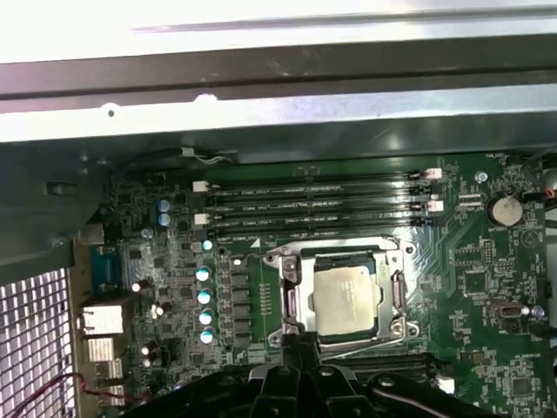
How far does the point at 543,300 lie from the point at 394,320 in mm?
106

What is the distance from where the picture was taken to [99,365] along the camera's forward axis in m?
0.217

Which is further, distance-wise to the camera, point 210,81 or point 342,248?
point 342,248

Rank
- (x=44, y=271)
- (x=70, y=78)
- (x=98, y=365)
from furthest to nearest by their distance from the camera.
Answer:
(x=98, y=365)
(x=44, y=271)
(x=70, y=78)

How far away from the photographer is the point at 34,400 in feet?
0.527

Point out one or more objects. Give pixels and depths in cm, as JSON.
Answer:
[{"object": "grey sheet-metal case wall", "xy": [262, 114], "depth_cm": 8.3}, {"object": "metal-framed socket", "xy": [335, 251], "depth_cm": 23.1}, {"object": "green motherboard", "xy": [487, 349], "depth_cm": 23.6}, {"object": "cpu", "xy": [347, 300], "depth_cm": 22.6}]

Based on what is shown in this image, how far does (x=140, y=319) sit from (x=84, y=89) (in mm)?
188

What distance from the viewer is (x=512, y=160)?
234mm

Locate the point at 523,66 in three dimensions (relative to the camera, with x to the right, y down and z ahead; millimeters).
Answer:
(60, -35, 83)

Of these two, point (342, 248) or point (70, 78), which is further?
point (342, 248)

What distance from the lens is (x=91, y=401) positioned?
0.211 metres

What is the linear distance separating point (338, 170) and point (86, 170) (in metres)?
0.149

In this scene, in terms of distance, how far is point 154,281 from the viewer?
233 millimetres

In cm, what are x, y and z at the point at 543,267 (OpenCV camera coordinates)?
(18.4, 3.8, 23.6)

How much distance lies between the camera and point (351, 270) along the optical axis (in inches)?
8.89

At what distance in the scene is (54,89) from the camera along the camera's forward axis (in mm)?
81

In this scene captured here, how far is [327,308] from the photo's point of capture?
0.742 ft
